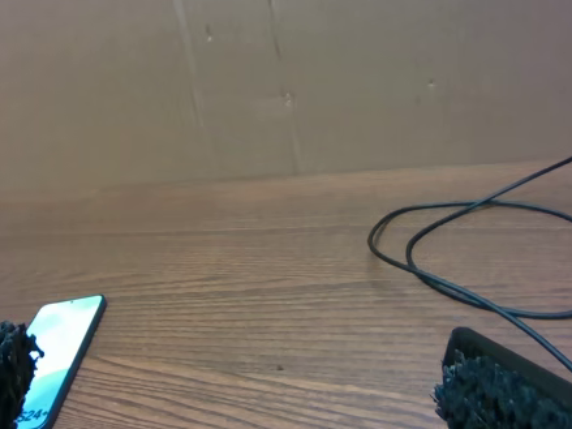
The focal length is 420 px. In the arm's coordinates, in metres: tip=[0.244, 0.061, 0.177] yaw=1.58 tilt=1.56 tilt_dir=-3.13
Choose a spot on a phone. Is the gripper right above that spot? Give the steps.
Phone: pixel (64, 325)
Where the gripper would land: below the picture
Error right in the picture ≈ -0.221 m
Error up in the picture ≈ 0.251 m
Picture right, in the arm's axes = (cos(yaw), sin(yaw)) = (cos(1.58), sin(1.58)) = (-0.009, 1.000)
Picture up, in the arm's axes = (-sin(yaw), cos(yaw)) = (-1.000, -0.009)
Move = error right × picture right + error up × picture up = -0.221 × (-0.009, 1.000) + 0.251 × (-1.000, -0.009) = (-0.249, -0.223) m
New position = tip + move = (0.244, 0.061) + (-0.249, -0.223) = (-0.005, -0.162) m
Length of the move = √((-0.249)² + (-0.223)²) = 0.334 m
Lined up (within 0.02 m)? 0.334 ≥ 0.02, so no
